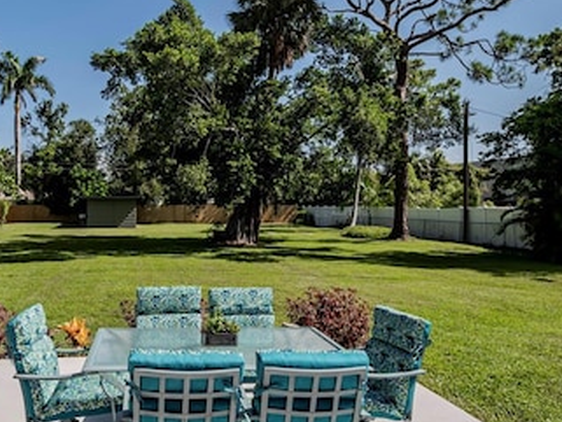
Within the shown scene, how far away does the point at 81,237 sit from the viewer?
2563 cm

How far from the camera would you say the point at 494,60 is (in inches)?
977

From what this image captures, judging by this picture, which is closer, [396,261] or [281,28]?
[396,261]

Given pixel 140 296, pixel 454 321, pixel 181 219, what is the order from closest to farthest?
pixel 140 296
pixel 454 321
pixel 181 219

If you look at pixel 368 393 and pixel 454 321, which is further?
pixel 454 321

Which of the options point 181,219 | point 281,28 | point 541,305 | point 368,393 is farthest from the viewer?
point 181,219

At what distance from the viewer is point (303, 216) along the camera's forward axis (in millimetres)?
42264

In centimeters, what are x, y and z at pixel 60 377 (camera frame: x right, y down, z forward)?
(-136, 103, 316)

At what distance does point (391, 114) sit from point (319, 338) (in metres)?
17.3

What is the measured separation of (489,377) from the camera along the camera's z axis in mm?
6232

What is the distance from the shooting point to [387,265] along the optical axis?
16.8 meters

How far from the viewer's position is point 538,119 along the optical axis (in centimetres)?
1898

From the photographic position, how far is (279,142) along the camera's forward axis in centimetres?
1961

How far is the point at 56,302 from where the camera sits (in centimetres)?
928

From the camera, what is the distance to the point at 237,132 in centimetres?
1975

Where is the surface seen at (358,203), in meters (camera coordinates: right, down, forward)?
(4.81, -0.44, 36.26)

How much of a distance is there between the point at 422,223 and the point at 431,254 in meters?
10.2

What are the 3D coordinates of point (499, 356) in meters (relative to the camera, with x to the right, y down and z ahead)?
(2.64, 1.80, 7.15)

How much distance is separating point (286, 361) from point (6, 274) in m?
12.1

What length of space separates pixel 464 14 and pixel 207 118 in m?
12.5

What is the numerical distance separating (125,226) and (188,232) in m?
6.34

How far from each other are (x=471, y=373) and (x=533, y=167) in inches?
611

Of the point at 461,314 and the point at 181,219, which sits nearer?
the point at 461,314
